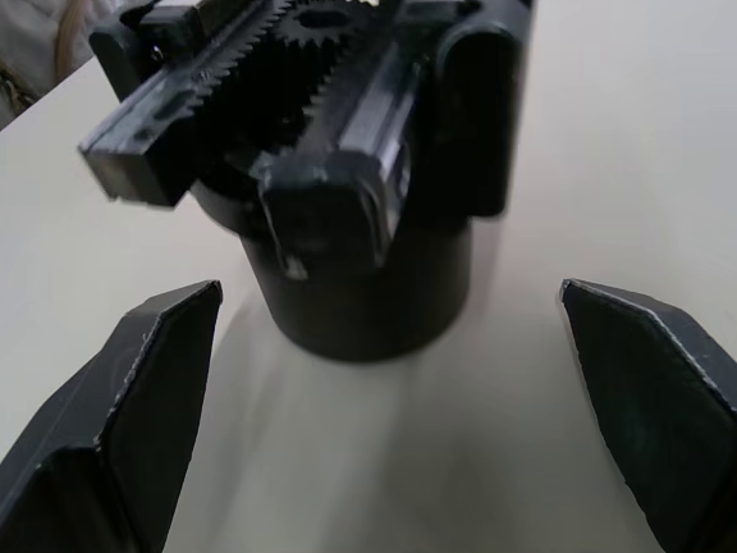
So how far away from us is the spot at 554,519 in this picture? No need to be exact.
Answer: 3 inches
How far is the spot at 485,295 away from the spot at 168,330? No need to be exact.
Answer: 3 inches
Distance between the spot at 554,519 and the spot at 230,305 please
No need to be exact.
Answer: 3 inches
From where this photo was taken, how far away is the spot at 230,305? No need to be exact.
Answer: 5 inches
From this vantage point, how far off is the spot at 585,403? No need to be exact.
Answer: 4 inches
Is it the case that the spot at 485,295 is closer to the camera than the spot at 168,330?
Answer: nope
Tell me the distance between the camera and the spot at 614,493. No need to be exact.
Answer: 3 inches
